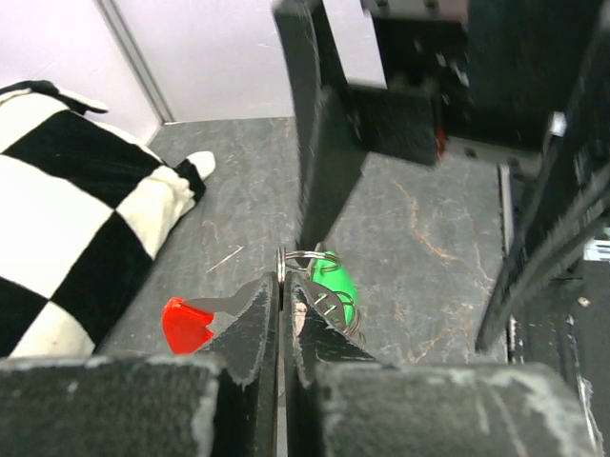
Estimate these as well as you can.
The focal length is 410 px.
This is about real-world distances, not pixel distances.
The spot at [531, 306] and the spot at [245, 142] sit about 58 cm from each other.
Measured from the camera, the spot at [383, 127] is 21 cm away.
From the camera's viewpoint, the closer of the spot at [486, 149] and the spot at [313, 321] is the spot at [313, 321].
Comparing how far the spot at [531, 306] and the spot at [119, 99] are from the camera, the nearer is the spot at [531, 306].
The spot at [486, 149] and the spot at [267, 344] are 16 cm apart.
